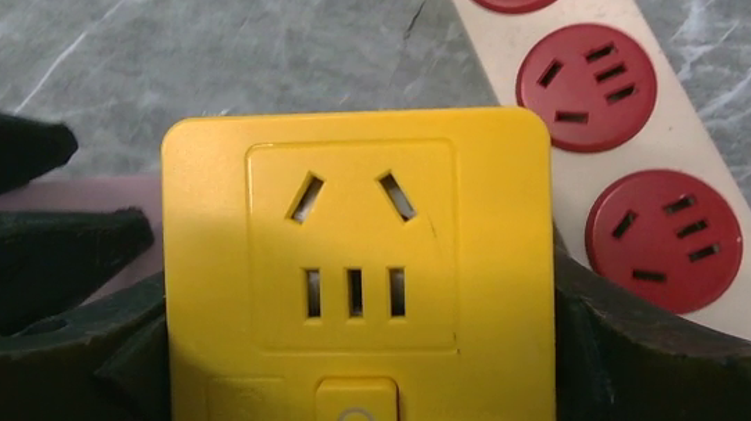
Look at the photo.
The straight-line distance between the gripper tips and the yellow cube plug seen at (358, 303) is 6.7 centimeters.
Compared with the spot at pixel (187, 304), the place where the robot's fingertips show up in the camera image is higher.
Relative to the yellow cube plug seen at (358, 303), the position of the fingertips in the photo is higher.
